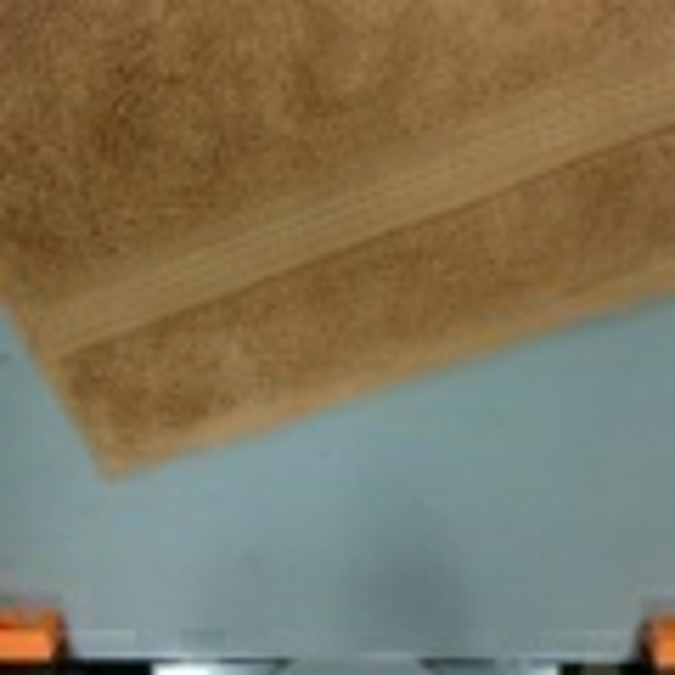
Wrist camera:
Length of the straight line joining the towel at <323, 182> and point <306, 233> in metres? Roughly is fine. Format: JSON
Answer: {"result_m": 0.02}
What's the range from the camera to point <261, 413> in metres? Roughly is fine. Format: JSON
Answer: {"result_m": 0.34}
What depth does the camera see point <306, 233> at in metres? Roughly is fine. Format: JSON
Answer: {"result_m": 0.31}
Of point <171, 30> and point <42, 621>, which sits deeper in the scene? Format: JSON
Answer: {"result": "point <42, 621>"}
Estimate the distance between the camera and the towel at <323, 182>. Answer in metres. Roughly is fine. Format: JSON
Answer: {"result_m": 0.30}
